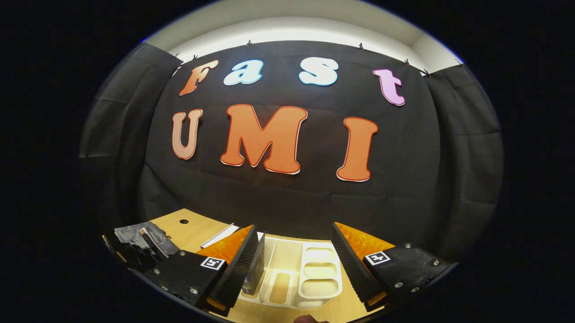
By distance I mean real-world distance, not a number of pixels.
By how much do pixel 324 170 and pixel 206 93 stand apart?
0.769m

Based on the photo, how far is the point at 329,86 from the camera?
537mm

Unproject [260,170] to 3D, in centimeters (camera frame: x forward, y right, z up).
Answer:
(61.9, -12.1, -2.9)

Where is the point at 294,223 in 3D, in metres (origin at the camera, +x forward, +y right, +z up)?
(0.638, 0.030, -0.316)

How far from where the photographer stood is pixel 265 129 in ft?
1.937

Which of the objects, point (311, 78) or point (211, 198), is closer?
point (311, 78)

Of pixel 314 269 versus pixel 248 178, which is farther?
pixel 248 178

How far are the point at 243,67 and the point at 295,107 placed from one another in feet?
1.382

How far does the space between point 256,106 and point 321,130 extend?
0.313 metres

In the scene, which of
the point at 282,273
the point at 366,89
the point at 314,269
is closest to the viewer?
the point at 314,269

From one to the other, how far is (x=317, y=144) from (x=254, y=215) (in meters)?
0.481

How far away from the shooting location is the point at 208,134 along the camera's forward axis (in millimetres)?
626

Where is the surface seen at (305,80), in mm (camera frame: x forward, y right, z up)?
(551, 76, 438)

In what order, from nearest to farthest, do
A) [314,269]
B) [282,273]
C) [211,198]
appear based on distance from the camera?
[314,269]
[282,273]
[211,198]

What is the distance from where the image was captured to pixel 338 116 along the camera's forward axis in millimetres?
547

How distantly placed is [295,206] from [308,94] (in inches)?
22.12

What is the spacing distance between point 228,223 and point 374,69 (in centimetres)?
124.7

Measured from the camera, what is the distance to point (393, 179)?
0.540 meters

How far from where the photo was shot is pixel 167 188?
71.8cm

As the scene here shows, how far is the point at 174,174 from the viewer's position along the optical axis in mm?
693

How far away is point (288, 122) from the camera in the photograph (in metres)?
0.575

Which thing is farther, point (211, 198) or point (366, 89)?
point (211, 198)

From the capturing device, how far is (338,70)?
524 mm
